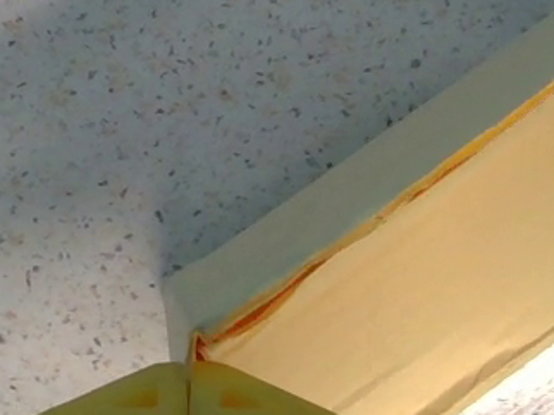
my fingertips and the paper box at x=525, y=224, less than 10 cm apart? Write 1 for yes and 0 for no. -> 0
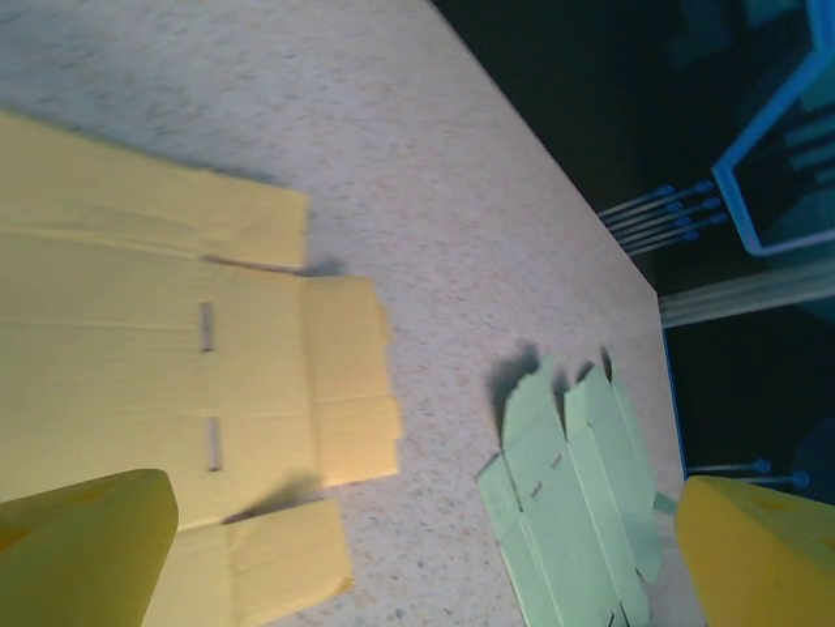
my fingertips and the green blank at x=574, y=490, less than 20 cm apart? Write 1 for yes and 0 for no. -> 0
